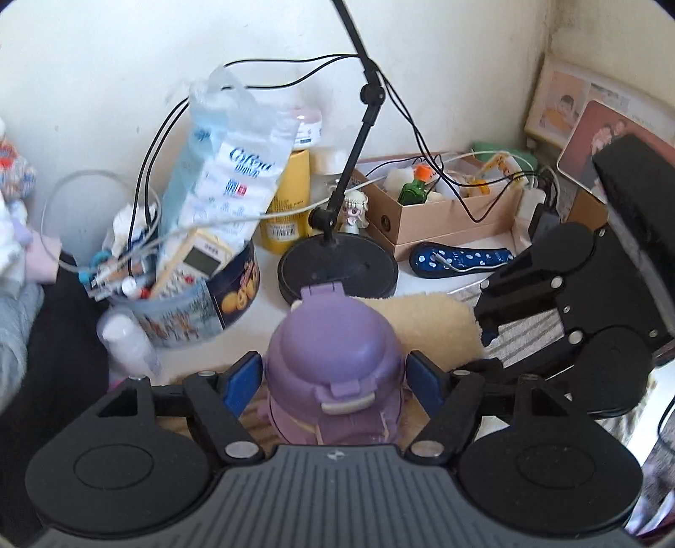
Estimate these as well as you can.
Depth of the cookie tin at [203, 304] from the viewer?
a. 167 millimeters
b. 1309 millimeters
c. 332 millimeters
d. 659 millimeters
c.
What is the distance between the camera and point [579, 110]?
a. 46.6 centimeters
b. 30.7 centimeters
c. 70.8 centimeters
a.
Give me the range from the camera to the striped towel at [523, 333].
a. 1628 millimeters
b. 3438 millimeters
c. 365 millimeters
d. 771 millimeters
c.
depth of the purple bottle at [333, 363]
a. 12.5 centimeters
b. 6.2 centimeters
a.
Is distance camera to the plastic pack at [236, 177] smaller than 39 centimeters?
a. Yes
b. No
a.
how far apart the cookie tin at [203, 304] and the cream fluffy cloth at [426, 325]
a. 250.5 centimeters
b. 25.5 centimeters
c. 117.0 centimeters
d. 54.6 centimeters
b.
